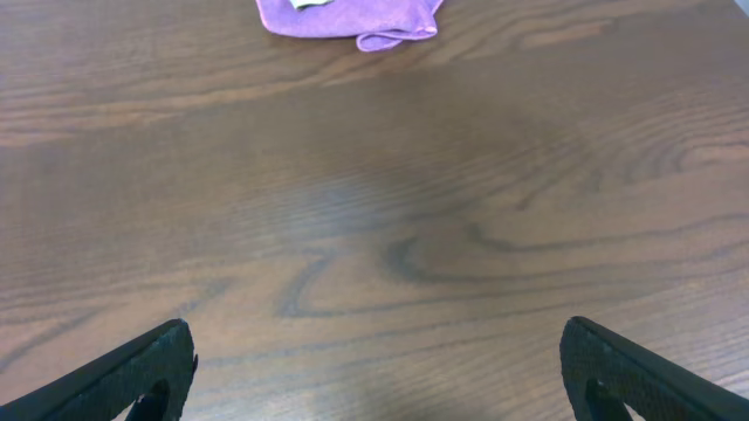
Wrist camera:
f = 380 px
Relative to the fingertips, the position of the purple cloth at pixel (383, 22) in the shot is higher.
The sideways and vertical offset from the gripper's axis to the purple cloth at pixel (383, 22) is 0.01 m to the right and 0.08 m up.
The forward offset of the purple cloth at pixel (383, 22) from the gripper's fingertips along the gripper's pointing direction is 0.35 m.
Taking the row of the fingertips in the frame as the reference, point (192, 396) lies below it.
